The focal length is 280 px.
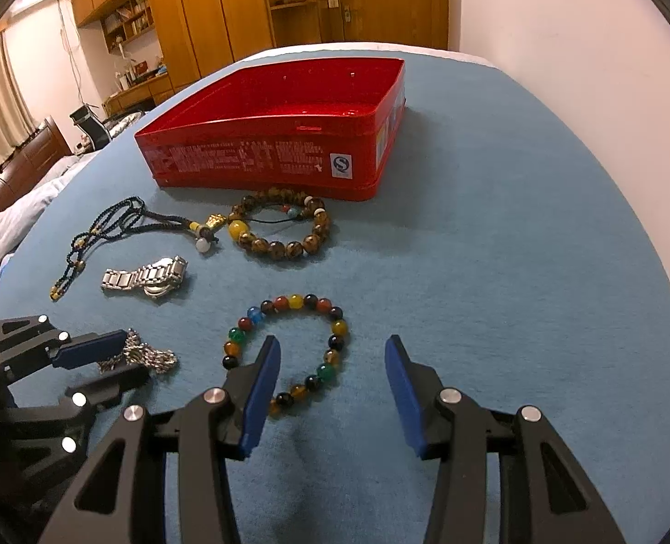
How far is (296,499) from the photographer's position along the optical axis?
0.092 m

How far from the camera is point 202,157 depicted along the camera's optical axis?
211 millimetres

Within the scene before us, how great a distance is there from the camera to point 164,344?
0.143 meters

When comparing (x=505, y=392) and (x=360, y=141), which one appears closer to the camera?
(x=505, y=392)

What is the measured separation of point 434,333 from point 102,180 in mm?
490

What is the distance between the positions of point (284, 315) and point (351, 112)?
285mm

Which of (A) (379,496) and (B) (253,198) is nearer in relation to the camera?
(A) (379,496)

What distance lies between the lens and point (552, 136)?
295mm

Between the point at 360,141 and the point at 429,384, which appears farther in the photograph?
the point at 360,141

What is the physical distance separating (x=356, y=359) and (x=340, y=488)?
64 millimetres

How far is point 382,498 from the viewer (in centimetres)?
9.0

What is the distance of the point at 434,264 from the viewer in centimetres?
16.3

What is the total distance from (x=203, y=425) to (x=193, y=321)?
4.09 inches

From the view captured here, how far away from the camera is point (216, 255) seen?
18.2 cm

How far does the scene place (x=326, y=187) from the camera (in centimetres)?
20.2

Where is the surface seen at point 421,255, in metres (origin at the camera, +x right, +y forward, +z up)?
(0.053, 0.168, 0.010)

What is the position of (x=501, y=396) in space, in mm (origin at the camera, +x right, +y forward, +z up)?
(82, 111, -61)
